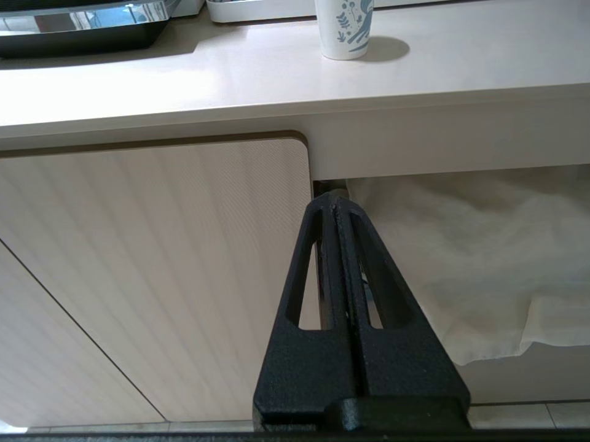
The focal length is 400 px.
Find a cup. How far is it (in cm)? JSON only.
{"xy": [338, 26], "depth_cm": 41.7}
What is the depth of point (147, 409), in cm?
94.2
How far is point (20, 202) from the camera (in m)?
0.469
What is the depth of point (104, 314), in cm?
64.0
